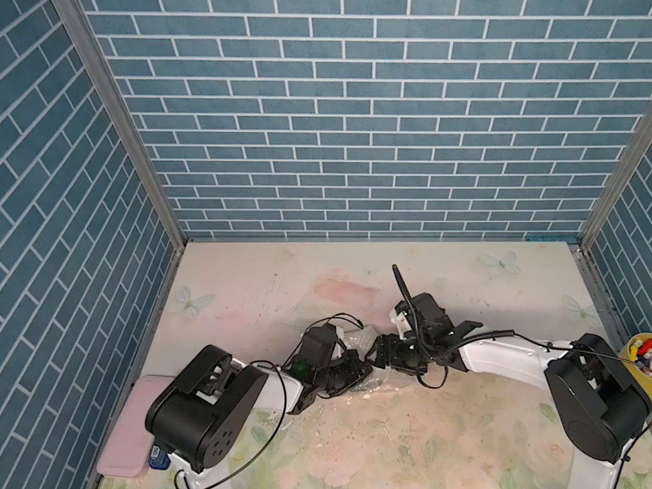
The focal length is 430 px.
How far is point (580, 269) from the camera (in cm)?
119.8
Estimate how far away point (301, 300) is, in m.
1.10
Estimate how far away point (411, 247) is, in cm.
121.9
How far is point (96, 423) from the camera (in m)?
0.89
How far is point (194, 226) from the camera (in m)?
1.23
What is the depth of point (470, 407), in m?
0.92
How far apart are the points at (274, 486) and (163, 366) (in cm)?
38.8
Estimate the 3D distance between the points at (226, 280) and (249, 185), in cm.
26.0
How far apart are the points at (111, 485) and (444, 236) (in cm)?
100.3
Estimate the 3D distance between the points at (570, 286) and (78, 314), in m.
1.16
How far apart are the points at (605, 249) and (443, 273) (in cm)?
46.8
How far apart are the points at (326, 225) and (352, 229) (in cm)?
7.8
